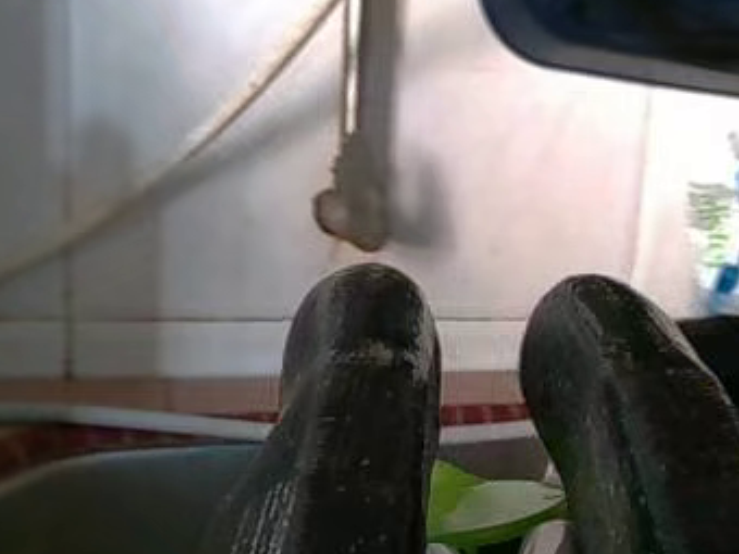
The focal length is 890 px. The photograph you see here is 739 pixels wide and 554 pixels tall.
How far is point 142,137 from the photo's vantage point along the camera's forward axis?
1.678ft

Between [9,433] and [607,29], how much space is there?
416 millimetres

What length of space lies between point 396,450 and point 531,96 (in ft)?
1.745

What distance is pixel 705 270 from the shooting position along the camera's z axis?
0.541m

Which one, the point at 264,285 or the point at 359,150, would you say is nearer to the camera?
the point at 359,150

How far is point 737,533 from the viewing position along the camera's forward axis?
5.9 centimetres

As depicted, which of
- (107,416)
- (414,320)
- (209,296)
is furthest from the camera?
(209,296)

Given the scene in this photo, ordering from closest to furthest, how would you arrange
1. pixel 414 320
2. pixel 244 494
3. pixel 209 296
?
pixel 244 494 < pixel 414 320 < pixel 209 296

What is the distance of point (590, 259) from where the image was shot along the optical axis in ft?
1.974

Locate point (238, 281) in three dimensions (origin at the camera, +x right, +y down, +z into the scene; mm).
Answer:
(-80, 3, 541)

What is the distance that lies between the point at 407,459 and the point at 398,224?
497mm

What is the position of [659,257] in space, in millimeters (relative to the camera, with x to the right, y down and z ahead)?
(211, -14, 616)

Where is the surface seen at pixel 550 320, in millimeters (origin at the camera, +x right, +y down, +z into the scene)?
(21, 5, 99)

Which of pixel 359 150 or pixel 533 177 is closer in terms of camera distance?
pixel 359 150

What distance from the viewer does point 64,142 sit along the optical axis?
50.1 cm

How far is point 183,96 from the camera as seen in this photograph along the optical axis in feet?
1.681

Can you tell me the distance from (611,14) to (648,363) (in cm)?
50.3

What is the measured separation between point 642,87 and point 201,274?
1.063ft

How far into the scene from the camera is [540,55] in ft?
1.827

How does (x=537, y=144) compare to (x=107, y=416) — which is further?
(x=537, y=144)

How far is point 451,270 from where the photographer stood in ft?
1.891

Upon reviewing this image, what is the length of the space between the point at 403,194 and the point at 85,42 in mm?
207

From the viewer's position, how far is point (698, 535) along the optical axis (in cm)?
5.9
